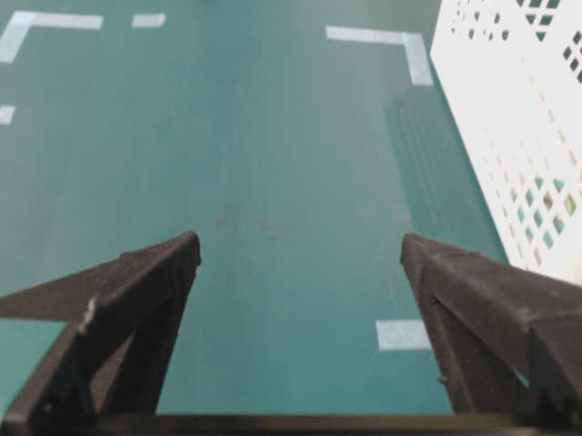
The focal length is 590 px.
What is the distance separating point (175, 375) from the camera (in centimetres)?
31.4

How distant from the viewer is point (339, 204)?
40.0 centimetres

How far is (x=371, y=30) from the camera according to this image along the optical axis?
1.740 ft

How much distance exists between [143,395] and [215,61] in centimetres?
40.1

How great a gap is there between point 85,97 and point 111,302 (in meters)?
0.378

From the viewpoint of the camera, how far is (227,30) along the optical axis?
1.670 ft

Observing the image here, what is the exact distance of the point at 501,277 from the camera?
11.0 centimetres

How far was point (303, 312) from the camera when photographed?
0.346 meters

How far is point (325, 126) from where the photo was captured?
1.465 ft

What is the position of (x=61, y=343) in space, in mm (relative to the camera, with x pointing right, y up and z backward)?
(-32, -16, -82)

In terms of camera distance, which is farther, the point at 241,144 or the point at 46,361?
the point at 241,144

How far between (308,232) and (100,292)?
0.284 metres

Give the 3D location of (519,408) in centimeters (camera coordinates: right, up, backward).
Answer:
(4.5, -3.5, -11.4)

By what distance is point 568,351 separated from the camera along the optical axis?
0.261ft

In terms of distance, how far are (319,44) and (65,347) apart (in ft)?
1.529

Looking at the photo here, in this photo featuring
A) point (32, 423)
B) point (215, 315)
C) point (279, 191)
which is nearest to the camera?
point (32, 423)

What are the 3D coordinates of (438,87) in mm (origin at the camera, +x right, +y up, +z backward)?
(125, 115, -490)

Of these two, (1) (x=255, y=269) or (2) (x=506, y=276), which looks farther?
(1) (x=255, y=269)

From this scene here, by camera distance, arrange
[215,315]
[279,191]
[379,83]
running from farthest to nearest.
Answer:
[379,83]
[279,191]
[215,315]

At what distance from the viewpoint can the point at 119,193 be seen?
386 mm

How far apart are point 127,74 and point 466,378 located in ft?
1.333

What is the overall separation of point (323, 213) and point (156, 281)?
0.278 meters

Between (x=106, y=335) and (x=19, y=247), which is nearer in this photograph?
(x=106, y=335)
